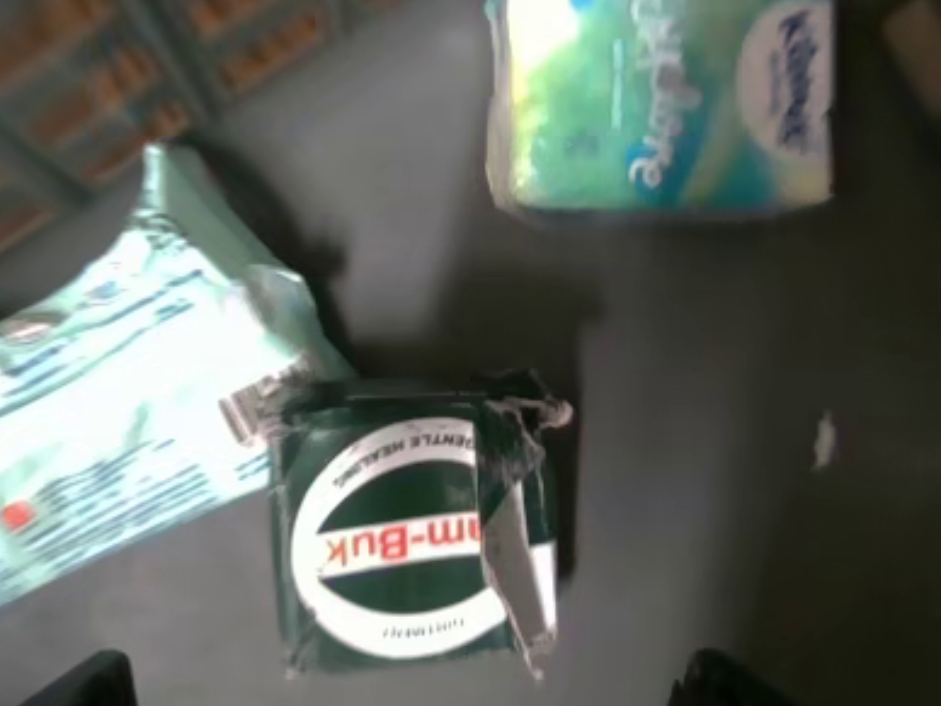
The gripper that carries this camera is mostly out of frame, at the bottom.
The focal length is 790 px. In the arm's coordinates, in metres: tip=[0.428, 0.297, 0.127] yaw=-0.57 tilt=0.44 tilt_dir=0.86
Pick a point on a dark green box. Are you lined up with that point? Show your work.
Dark green box: at (415, 530)
Spot straight below the gripper: (373, 586)
Gap right in the image: about 0.007 m
Gap up in the image: about 0.011 m
Image right, in the arm's axes = (cos(yaw), sin(yaw)) = (cos(-0.57), sin(-0.57)) = (0.842, -0.540)
Image up, in the arm's axes = (-sin(yaw), cos(yaw)) = (0.540, 0.842)
Move = gap right * image right + gap up * image up = 0.007 * (0.842, -0.540) + 0.011 * (0.540, 0.842) = (0.012, 0.005) m
New position = tip + move = (0.428, 0.297) + (0.012, 0.005) = (0.440, 0.302) m
Distance to move = sqrt(0.012^2 + 0.005^2) = 0.013 m
Lined up (within 0.02 m)? 0.013 < 0.02, so yes
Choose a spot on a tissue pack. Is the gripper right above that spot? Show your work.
Tissue pack: at (663, 90)
Spot straight below the gripper: (373, 586)
Gap right in the image: about 0.058 m
Gap up in the image: about 0.099 m
Image right, in the arm's axes = (cos(yaw), sin(yaw)) = (cos(-0.57), sin(-0.57)) = (0.842, -0.540)
Image up, in the arm's axes = (-sin(yaw), cos(yaw)) = (0.540, 0.842)
Move = gap right * image right + gap up * image up = 0.058 * (0.842, -0.540) + 0.099 * (0.540, 0.842) = (0.102, 0.052) m
New position = tip + move = (0.428, 0.297) + (0.102, 0.052) = (0.530, 0.349) m
Distance to move = sqrt(0.102^2 + 0.052^2) = 0.114 m
Lined up (within 0.02 m)? 0.114 >= 0.02, so no
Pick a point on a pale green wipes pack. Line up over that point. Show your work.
Pale green wipes pack: at (30, 433)
Spot straight below the gripper: (373, 586)
Gap right in the image: about -0.068 m
Gap up in the image: about 0.029 m
Image right, in the arm's axes = (cos(yaw), sin(yaw)) = (cos(-0.57), sin(-0.57)) = (0.842, -0.540)
Image up, in the arm's axes = (-sin(yaw), cos(yaw)) = (0.540, 0.842)
Move = gap right * image right + gap up * image up = -0.068 * (0.842, -0.540) + 0.029 * (0.540, 0.842) = (-0.042, 0.061) m
New position = tip + move = (0.428, 0.297) + (-0.042, 0.061) = (0.386, 0.358) m
Distance to move = sqrt((-0.042)^2 + 0.061^2) = 0.074 m
Already lined up (within 0.02 m)? 0.074 >= 0.02, so no
